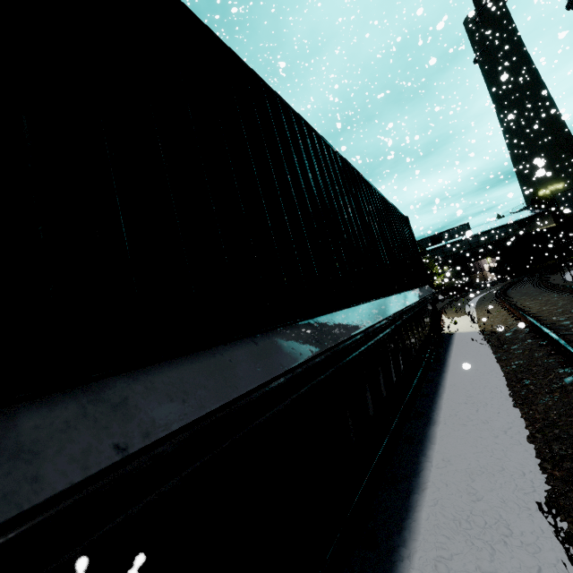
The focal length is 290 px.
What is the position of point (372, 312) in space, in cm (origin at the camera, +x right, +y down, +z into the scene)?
(95, 29, 314)

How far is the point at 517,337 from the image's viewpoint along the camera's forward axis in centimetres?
667

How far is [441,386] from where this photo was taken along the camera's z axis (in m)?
4.71

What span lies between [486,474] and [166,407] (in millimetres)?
2926

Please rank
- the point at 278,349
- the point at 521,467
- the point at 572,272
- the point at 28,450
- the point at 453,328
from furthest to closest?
1. the point at 572,272
2. the point at 453,328
3. the point at 521,467
4. the point at 278,349
5. the point at 28,450

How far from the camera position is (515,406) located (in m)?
3.69

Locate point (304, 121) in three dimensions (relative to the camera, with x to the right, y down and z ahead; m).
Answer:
(0.23, -2.05, 3.56)

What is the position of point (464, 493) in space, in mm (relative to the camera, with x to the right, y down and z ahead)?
(1426, 1663, 2299)

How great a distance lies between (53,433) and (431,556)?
2.29 meters

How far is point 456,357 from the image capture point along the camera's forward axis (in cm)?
629

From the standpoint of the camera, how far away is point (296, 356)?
1620 mm

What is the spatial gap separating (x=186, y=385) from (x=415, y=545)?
203 cm

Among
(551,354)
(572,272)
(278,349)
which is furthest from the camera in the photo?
(572,272)

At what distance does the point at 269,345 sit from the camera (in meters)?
1.57

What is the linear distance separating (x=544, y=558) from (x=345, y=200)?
12.3ft

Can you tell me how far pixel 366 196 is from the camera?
209 inches

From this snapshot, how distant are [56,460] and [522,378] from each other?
5687 mm

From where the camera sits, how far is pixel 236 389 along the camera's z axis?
1179 mm

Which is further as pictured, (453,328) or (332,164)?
(453,328)

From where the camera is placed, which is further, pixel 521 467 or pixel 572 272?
pixel 572 272

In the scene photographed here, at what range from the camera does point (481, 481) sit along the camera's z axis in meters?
2.43

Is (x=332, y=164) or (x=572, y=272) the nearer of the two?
(x=332, y=164)

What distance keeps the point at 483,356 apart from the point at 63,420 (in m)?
7.21
